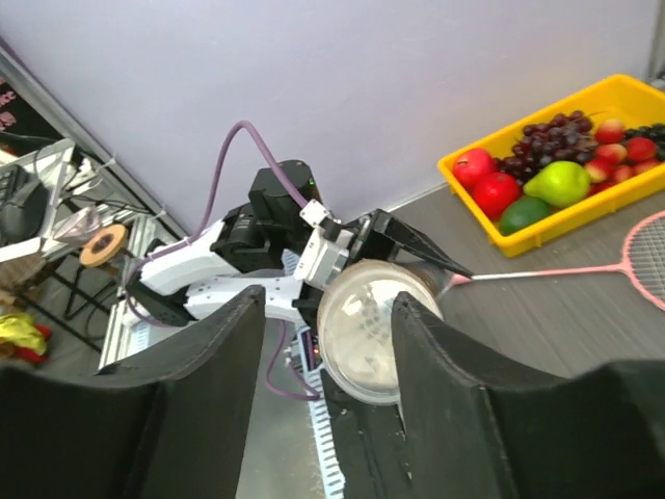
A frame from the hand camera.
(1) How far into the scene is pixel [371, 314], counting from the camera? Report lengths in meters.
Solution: about 0.217 metres
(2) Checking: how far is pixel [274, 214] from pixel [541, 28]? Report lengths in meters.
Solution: about 0.627 metres
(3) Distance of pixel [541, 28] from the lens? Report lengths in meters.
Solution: about 0.718 metres
